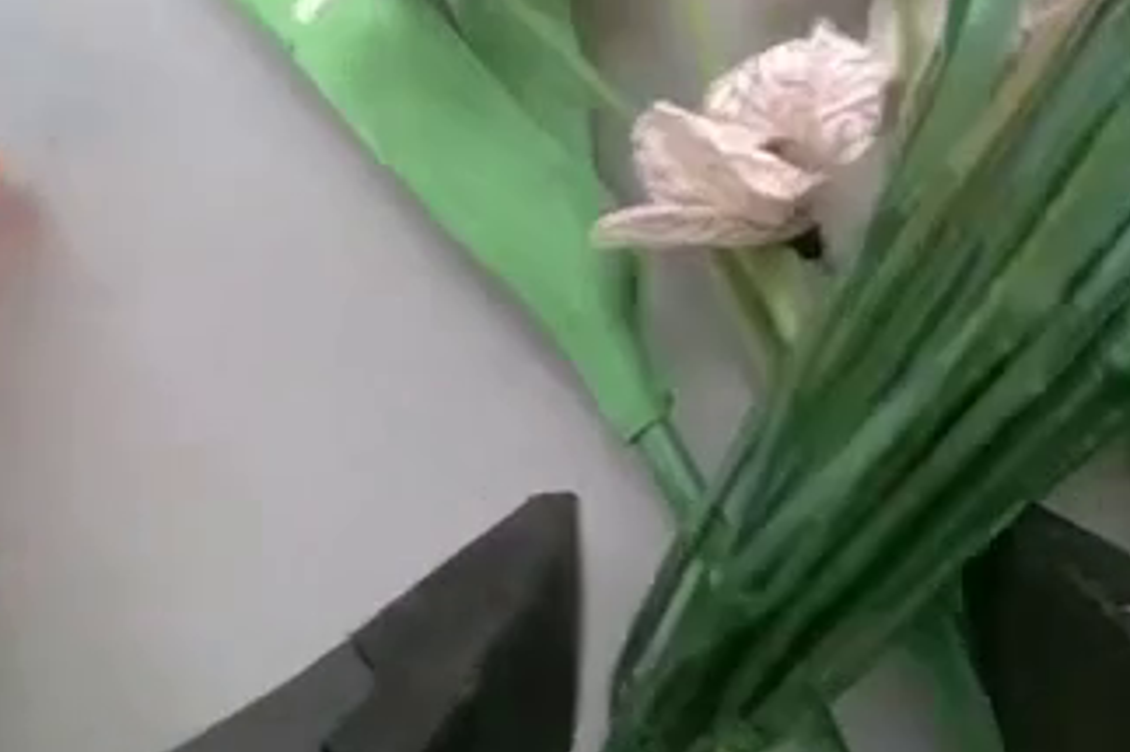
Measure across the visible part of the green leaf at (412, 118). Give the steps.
Real size ≈ 1.7 cm
Edge pixels: (371, 155), (478, 60)
Size in the image = √((478 - 371)² + (155 - 60)²) = 143 px
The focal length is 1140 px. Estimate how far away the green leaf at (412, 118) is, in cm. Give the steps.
Distance from the camera = focal length × real size / size in the image = 1140 × 1.7 / 143 = 13.6 cm
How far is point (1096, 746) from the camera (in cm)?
7.9
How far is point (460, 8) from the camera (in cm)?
13.3
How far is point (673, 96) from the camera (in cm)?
13.0
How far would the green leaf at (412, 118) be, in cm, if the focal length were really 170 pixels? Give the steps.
Distance from the camera = focal length × real size / size in the image = 170 × 1.7 / 143 = 2.0 cm
